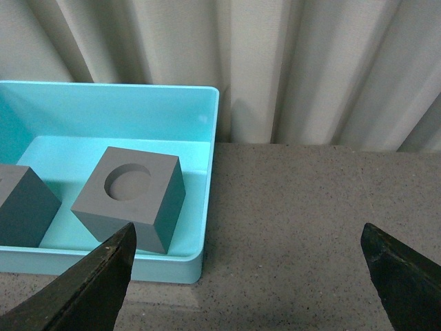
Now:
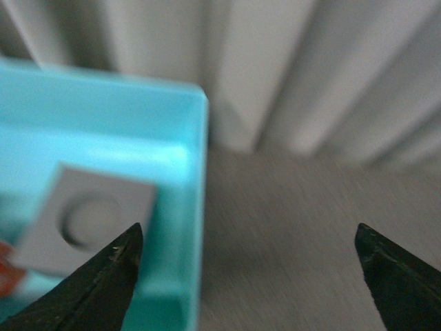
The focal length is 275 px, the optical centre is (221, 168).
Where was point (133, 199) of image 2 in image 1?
[159, 167]
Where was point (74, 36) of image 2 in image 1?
[119, 60]
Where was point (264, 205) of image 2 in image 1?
[279, 184]
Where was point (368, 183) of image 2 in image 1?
[383, 163]
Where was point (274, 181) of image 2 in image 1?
[288, 165]
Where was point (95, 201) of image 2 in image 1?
[132, 172]
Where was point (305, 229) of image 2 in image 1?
[318, 203]
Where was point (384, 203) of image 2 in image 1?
[402, 180]
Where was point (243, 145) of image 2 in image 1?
[259, 138]
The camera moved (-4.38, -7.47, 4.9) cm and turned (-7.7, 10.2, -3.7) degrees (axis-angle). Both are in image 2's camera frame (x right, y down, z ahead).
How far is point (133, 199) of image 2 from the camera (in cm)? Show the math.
In image 1: (159, 167)
Lens distortion: small
With the camera's turn undone = (159, 167) rotated by (7.7, -10.2, 3.7) degrees = (105, 123)
Parallax in y = 123 - 199 = -76 px
Pixels from centre = 123 - 168 = -45 px
Depth = (focal length * move down - pixels from centre * move ahead) / parallax = (275 * (-7.47) - (-45) * 4.9) / (-76) = (-2054.25 - (-220.5)) / (-76) = -1833.75 / (-76) = 24.1 cm
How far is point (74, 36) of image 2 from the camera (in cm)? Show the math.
In image 1: (119, 60)
Lens distortion: small
With the camera's turn undone = (119, 60) rotated by (7.7, -10.2, 3.7) degrees = (59, -7)
Parallax in y = -7 - 36 = -43 px
Pixels from centre = -7 - 168 = -175 px
Depth = (focal length * move down - pixels from centre * move ahead) / parallax = (275 * (-7.47) - (-175) * 4.9) / (-43) = (-2054.25 - (-857.5)) / (-43) = -1196.75 / (-43) = 27.8 cm
